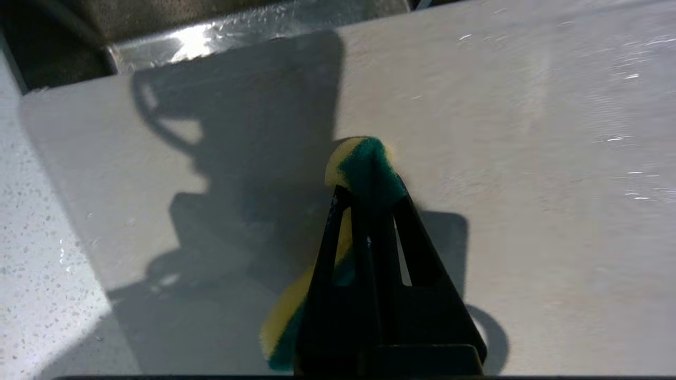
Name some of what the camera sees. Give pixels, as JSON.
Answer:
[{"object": "sponge", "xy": [365, 163]}]

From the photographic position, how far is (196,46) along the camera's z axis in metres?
0.473

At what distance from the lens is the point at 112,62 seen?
45.6cm

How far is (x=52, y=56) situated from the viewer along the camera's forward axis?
347 millimetres

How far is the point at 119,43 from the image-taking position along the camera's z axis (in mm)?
449

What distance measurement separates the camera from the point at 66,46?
1.237 ft

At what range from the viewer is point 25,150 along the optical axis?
0.959 feet
